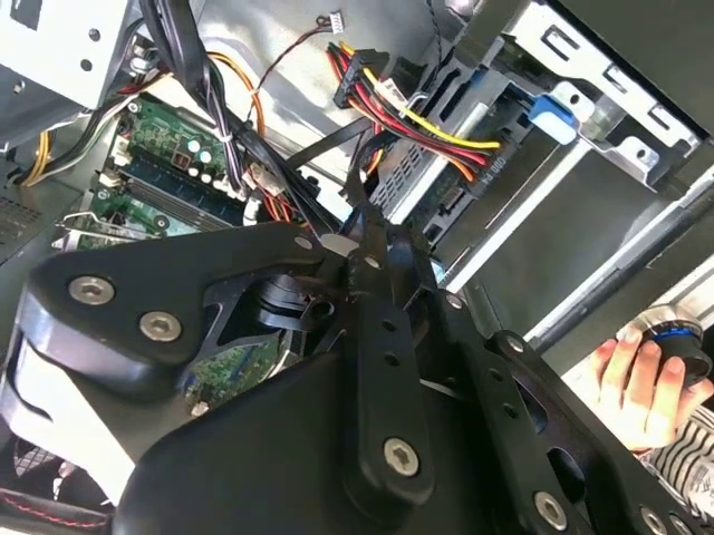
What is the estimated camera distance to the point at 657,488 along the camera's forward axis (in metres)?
0.09

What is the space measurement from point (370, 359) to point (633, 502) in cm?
5.3

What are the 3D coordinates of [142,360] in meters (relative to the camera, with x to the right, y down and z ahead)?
(-0.031, 0.014, 0.064)

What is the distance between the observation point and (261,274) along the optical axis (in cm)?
9.7

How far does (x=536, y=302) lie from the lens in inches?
9.19

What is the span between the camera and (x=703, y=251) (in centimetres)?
16.7

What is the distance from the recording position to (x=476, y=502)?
0.228ft

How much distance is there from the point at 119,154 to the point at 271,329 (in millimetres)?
235

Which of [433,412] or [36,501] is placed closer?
[433,412]

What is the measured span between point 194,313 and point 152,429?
0.02 m

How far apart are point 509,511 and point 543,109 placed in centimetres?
13.1

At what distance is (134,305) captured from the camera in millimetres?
70

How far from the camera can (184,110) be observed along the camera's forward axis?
0.29 m

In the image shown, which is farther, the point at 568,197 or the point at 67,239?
the point at 67,239

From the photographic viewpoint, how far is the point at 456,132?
16.8 centimetres

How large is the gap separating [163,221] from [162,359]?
291 mm

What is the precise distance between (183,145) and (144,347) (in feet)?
0.86

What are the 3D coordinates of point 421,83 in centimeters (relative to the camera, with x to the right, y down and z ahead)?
(3.8, -10.4, 25.1)

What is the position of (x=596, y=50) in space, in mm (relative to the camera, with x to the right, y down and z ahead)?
(73, -65, 132)

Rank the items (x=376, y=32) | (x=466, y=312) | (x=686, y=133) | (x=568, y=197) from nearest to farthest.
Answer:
(x=466, y=312) < (x=686, y=133) < (x=568, y=197) < (x=376, y=32)

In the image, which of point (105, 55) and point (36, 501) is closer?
point (105, 55)

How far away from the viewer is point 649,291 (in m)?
0.18

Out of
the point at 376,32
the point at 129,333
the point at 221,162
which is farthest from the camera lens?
the point at 221,162
